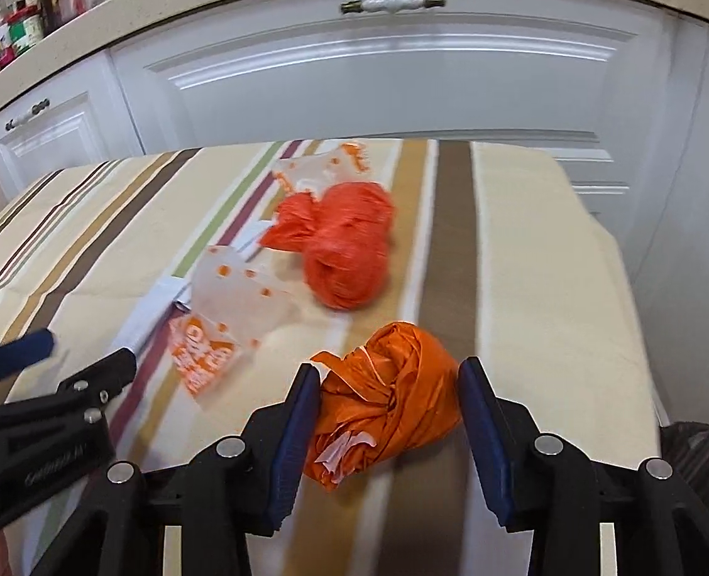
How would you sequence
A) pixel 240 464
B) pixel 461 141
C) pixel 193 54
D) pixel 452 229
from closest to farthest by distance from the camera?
pixel 240 464, pixel 452 229, pixel 461 141, pixel 193 54

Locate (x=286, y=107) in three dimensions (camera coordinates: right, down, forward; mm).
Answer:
(-93, -235, 463)

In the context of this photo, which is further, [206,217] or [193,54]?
[193,54]

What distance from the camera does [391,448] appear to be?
10.7 centimetres

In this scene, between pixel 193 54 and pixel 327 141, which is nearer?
pixel 327 141

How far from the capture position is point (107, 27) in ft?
1.134

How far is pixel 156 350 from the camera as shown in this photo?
0.193m

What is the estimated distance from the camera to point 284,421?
88mm

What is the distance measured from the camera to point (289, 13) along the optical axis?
0.368m

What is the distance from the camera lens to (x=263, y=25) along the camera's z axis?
0.379m

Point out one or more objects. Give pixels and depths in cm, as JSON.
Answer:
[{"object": "crumpled orange bag", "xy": [390, 409], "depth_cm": 10.8}]

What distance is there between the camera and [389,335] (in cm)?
12.0

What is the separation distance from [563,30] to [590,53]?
54 mm

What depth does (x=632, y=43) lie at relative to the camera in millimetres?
346

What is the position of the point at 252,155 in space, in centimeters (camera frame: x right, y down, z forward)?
(-10.1, -12.7, 35.1)

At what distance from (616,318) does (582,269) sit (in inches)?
1.49

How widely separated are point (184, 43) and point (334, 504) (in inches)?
20.42

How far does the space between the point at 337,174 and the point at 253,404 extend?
152 millimetres
